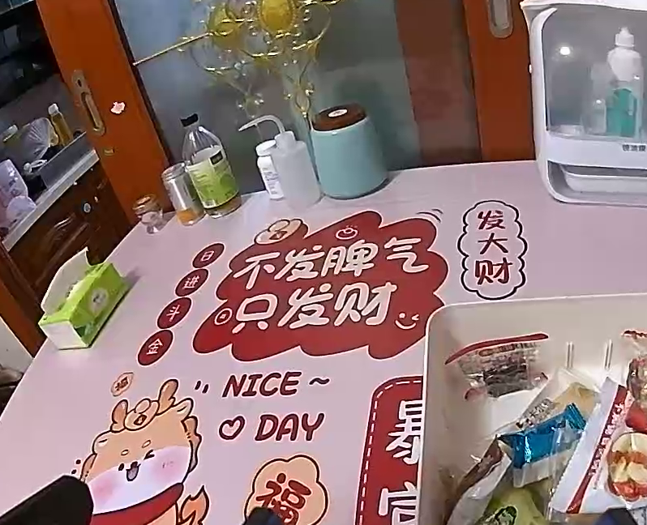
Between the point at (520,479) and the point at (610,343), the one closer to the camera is the point at (520,479).
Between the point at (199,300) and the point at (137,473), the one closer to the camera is the point at (137,473).
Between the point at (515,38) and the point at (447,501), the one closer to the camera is the point at (447,501).
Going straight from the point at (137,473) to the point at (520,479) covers 0.391m.
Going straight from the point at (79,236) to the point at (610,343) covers 1.815m.
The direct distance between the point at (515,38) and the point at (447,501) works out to 0.673m.
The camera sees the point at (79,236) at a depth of 1.738m.
